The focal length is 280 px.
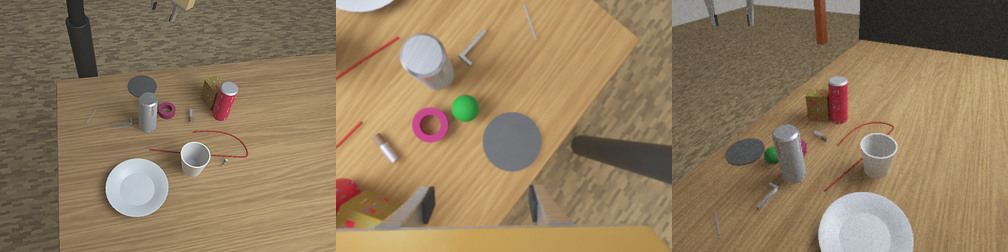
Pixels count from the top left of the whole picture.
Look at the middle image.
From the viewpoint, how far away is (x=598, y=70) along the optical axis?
0.49 meters

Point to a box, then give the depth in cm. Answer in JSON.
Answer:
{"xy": [364, 211], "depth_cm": 37.6}

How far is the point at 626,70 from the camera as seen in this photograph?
1.27m

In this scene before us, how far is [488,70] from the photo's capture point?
0.47 m

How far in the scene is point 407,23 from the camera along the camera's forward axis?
1.491ft

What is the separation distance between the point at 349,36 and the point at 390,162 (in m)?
0.21

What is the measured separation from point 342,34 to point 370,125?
0.15 metres

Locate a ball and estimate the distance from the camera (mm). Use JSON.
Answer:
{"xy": [465, 108], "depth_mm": 423}

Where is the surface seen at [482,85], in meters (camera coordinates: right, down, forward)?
(-0.037, -0.067, 0.468)

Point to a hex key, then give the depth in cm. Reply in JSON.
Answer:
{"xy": [470, 48], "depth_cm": 45.7}

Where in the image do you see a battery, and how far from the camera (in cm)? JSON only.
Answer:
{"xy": [385, 147], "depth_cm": 44.0}

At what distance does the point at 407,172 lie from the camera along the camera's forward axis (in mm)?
457

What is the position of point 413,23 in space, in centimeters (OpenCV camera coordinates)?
(-14.8, -16.6, 45.5)

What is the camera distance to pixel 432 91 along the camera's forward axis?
18.10 inches

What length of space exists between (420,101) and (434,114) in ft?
0.12

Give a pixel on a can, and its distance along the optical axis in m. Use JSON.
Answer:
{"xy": [427, 60], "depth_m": 0.327}

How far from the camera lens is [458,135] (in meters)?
0.47

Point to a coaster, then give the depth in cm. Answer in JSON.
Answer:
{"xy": [512, 141], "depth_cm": 47.0}

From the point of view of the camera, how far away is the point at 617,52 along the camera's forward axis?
491 millimetres
